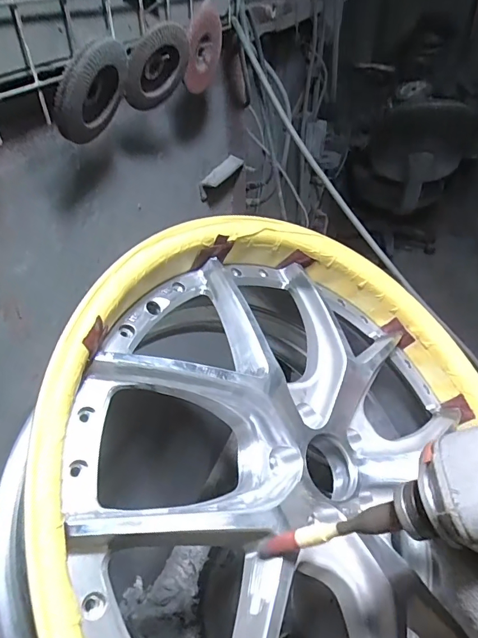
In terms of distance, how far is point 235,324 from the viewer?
400mm

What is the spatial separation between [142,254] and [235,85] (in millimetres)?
472

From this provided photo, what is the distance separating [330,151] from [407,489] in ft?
4.62

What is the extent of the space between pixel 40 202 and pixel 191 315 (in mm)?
219

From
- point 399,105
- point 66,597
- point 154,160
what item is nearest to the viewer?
point 66,597

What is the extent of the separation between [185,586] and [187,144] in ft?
1.99

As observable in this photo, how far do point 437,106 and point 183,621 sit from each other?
5.866 feet

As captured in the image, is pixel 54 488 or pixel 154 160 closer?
pixel 54 488

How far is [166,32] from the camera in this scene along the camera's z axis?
0.43 meters

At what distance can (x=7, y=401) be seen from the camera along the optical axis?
0.45 meters

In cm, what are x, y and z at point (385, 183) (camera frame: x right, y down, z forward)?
(61.6, -56.9, 178.2)

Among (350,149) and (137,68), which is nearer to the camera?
(137,68)

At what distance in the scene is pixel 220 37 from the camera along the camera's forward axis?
0.56 meters

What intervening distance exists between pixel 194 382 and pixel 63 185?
28.0 cm

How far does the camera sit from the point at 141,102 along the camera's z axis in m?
0.48

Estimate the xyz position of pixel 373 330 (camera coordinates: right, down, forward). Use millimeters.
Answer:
(171, 15, 537)

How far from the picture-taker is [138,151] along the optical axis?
56.4 cm

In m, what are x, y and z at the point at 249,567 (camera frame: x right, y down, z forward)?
(0.008, 0.181, 0.308)

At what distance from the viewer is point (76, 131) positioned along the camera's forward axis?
1.292ft

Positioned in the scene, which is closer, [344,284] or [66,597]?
[66,597]

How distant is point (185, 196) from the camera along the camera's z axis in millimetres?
701

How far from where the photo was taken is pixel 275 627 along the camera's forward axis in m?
0.27

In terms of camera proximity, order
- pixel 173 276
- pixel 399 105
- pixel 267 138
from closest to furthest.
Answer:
pixel 173 276, pixel 267 138, pixel 399 105
